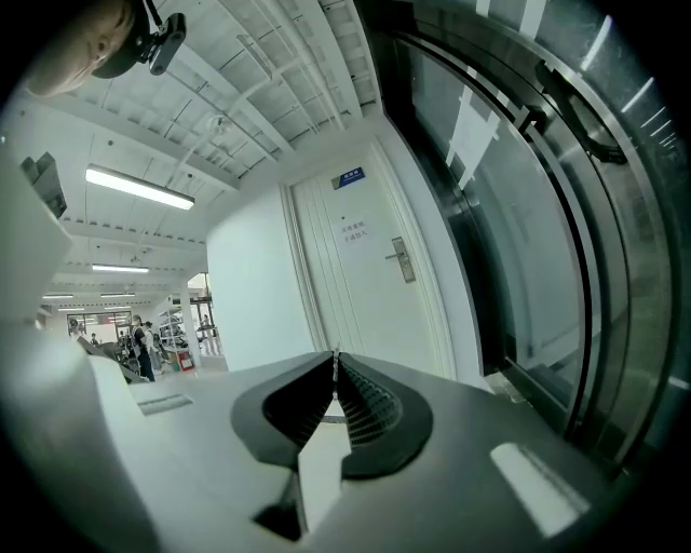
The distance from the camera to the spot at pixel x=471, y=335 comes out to 0.91 meters.
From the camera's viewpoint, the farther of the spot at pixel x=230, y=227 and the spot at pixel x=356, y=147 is the spot at pixel x=230, y=227.
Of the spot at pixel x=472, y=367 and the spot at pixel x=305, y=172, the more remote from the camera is the spot at pixel x=305, y=172.
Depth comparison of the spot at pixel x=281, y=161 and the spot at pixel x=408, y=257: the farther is the spot at pixel x=281, y=161.
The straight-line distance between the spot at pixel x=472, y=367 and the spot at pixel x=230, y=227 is 2.78 meters.
